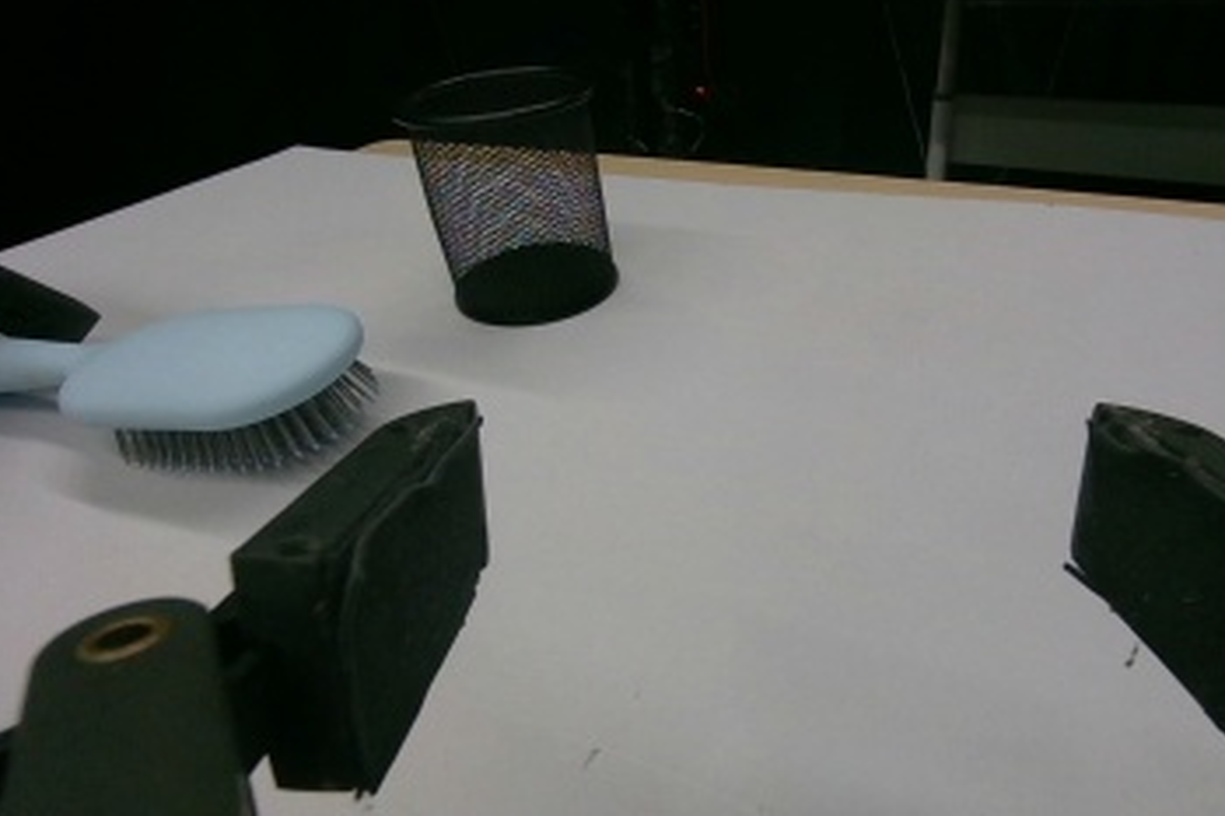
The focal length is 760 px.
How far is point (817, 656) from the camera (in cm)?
20.1
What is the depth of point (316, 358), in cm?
27.4
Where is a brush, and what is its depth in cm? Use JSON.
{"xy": [232, 386], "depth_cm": 26.0}
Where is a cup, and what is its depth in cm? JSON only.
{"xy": [498, 131], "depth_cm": 30.9}
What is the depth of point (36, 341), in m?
0.322
